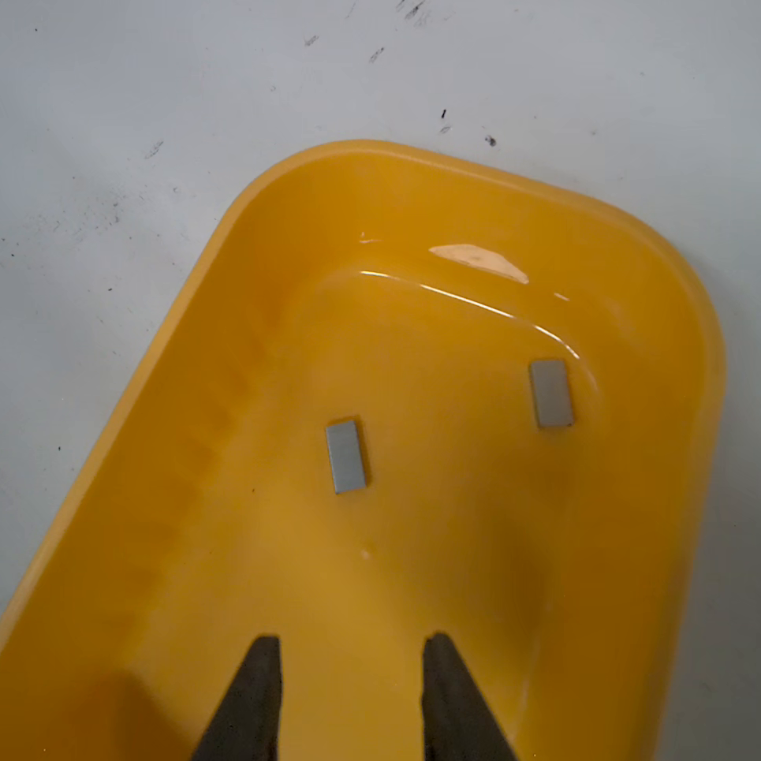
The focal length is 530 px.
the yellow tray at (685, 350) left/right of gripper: right
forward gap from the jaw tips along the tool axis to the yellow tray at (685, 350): 8.5 centimetres
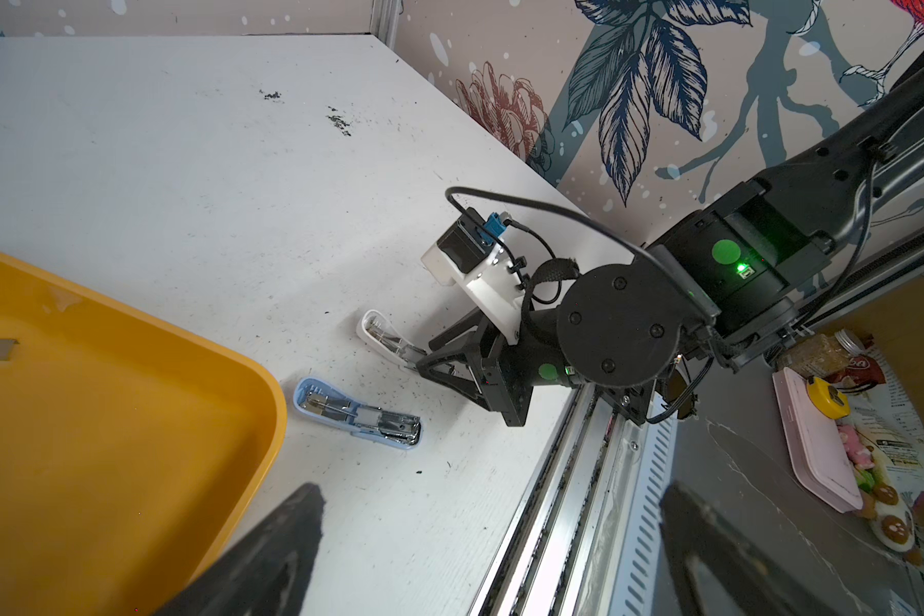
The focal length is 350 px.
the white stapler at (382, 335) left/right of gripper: left
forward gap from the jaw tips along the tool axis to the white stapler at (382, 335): 23.4 centimetres
